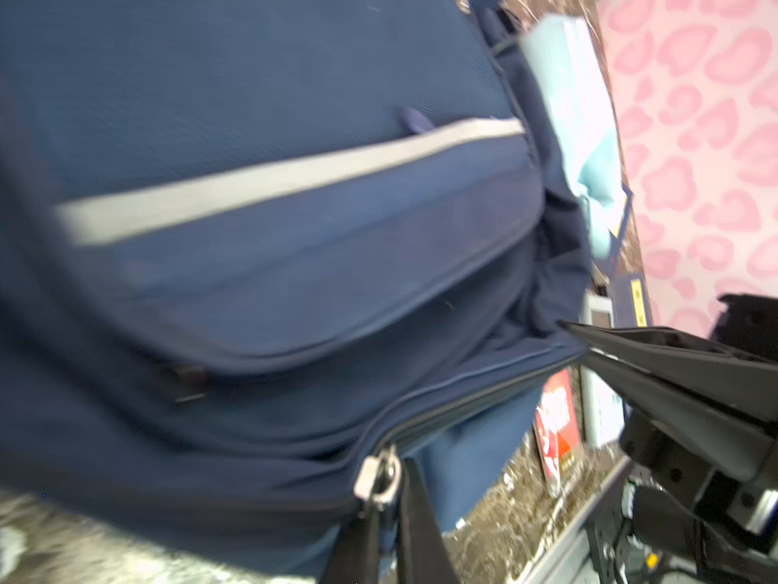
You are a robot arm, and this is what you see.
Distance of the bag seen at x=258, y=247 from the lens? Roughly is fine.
3 inches
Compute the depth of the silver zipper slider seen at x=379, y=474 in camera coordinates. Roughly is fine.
3 inches
